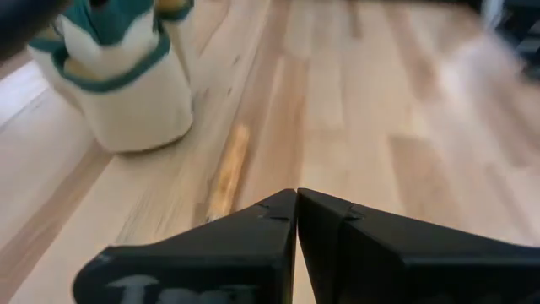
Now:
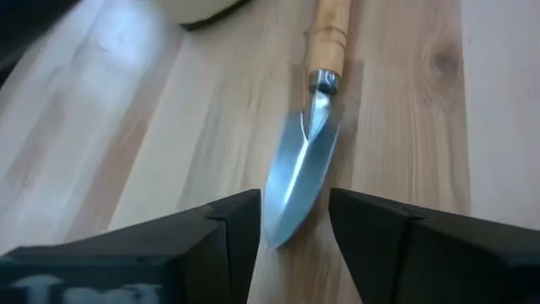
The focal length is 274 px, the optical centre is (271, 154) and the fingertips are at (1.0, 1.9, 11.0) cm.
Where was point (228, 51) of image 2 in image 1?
[149, 179]
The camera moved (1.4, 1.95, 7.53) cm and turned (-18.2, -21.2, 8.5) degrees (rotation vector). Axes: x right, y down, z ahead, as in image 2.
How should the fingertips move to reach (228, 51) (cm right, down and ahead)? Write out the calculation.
Same point in image 1: (149, 179)
Lens distortion: small
Corrected for the turn = (149, 179) rotated by (18.2, 21.2, -8.5) degrees = (255, 101)
Disparity in y = 101 - 51 = 50 px
Pixels from centre = 101 - 154 = -53 px
Depth = (focal length · move down - pixels from centre · move ahead) / disparity = (274 · 1.95 - (-53) · 7.53) / 50 = (534.3 - (-399.09)) / 50 = 933.39 / 50 = 18.7 cm
Right of the camera = (x - centre x) · depth / focal length = (228 - 271) · 18.7 / 274 = -2.9 cm
Down from the camera = (y - centre y) · depth / focal length = (51 - 154) · 18.7 / 274 = -7.0 cm
Offset = (right, down, depth) - fingertips = (-2.9, -7.0, 18.7) - (1.0, 1.9, 11.0) = (-3.9, -8.9, 7.7) cm
If I closed now, would that point be between the fingertips? no
